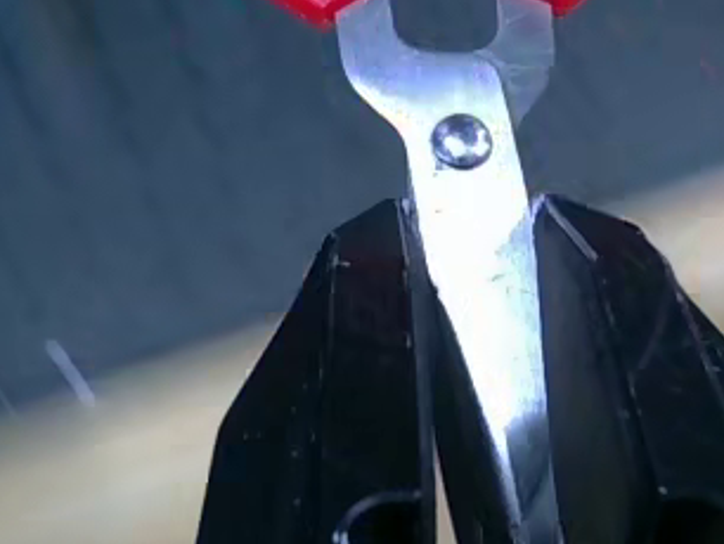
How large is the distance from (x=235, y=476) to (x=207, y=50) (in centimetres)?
23.8

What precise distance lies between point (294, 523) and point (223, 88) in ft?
0.815

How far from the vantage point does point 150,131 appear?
300 mm

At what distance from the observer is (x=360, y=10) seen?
107mm

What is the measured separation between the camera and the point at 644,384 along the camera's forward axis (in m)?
0.070

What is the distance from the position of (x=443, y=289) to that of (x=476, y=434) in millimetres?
15

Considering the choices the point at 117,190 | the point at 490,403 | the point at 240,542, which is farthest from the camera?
the point at 117,190

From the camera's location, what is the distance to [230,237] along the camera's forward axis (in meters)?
0.335

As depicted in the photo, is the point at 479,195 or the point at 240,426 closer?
the point at 240,426

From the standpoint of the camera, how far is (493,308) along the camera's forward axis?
96mm

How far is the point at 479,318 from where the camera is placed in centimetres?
9.6

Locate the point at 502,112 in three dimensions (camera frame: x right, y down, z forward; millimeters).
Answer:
(16, -18, 103)

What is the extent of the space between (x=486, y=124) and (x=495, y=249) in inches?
0.59

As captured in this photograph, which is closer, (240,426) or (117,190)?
(240,426)

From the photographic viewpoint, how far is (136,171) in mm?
307

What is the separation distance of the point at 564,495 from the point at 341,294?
26mm

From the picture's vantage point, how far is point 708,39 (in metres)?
0.345

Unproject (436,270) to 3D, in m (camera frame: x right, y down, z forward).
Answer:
(0.008, 0.000, 0.098)

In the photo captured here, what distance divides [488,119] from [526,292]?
0.067 ft

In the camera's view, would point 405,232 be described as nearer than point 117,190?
Yes

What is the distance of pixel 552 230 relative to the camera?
9.3cm

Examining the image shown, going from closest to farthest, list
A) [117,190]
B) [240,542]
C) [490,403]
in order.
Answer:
[240,542] < [490,403] < [117,190]

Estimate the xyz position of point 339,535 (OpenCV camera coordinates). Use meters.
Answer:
(-0.001, 0.017, 0.063)
